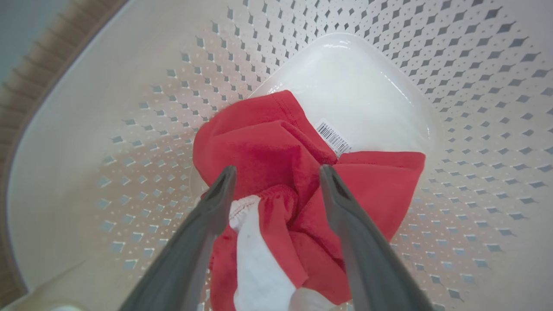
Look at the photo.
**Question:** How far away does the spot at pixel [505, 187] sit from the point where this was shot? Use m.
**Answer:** 0.132 metres

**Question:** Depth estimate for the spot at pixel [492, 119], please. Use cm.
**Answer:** 15.8 centimetres

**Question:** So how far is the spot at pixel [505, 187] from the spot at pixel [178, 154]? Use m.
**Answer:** 0.247 metres

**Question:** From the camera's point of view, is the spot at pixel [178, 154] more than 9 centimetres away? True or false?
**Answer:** true

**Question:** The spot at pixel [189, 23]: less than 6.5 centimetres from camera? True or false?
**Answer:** false

